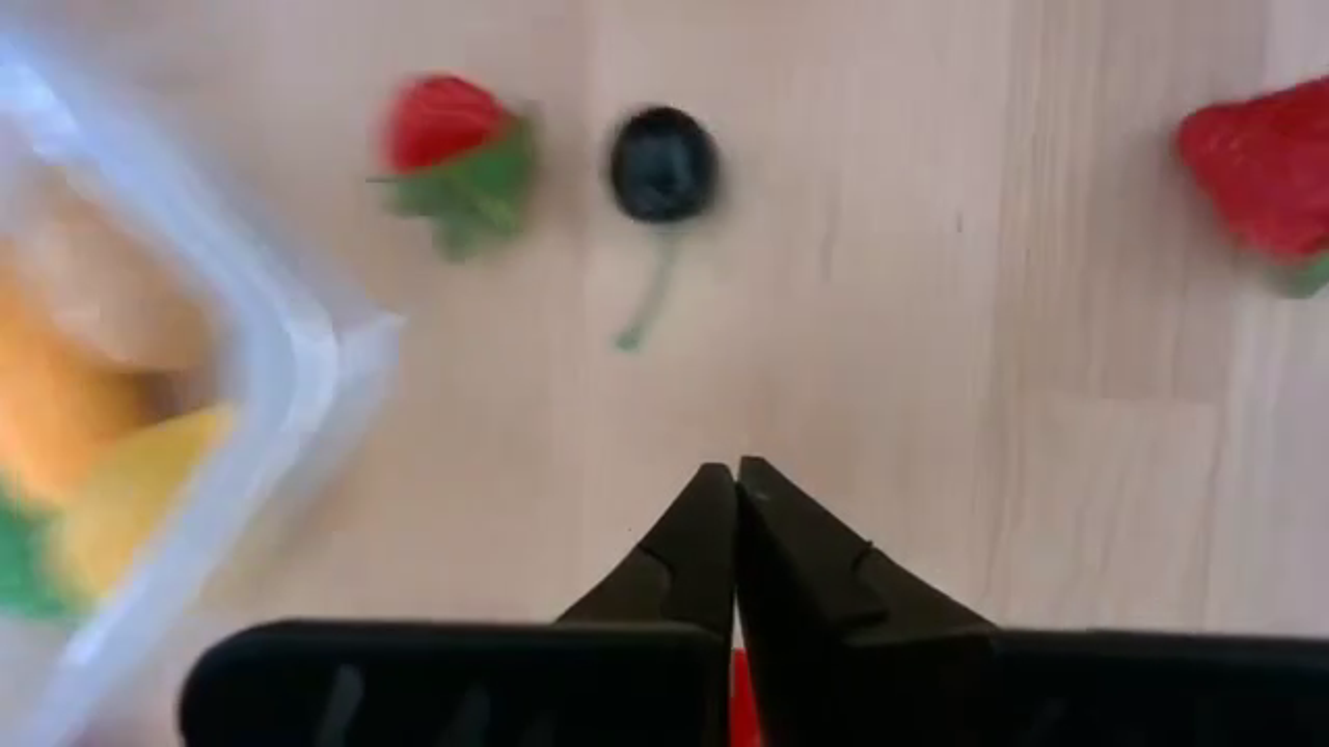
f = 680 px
What gripper opening do I need for the dark cherry at pixel (661, 156)? Use a full sentence. To fit around the dark cherry at pixel (661, 156), the fingers should spread 23 mm.
